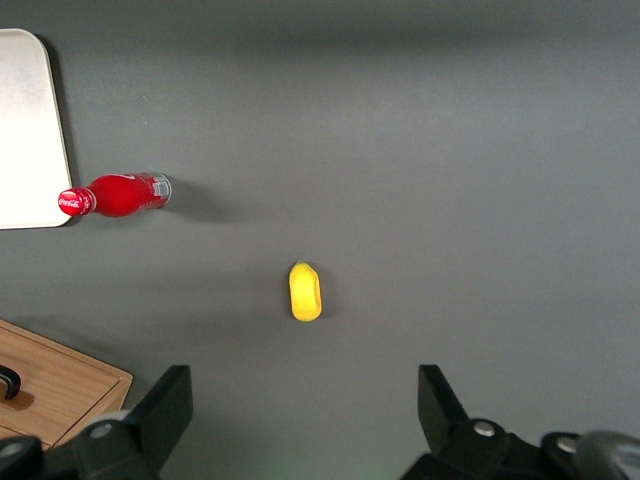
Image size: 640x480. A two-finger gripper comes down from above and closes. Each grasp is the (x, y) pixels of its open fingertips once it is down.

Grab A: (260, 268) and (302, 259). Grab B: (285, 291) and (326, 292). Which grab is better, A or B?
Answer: B

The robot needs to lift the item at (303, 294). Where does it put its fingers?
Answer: [[285, 292], [326, 288]]

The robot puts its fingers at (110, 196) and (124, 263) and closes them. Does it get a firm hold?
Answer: No

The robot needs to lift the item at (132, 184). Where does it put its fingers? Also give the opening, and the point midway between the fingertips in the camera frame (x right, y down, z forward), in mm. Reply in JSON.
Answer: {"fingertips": [[86, 164], [97, 233]], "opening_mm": 74, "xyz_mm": [-248, -43, 408]}

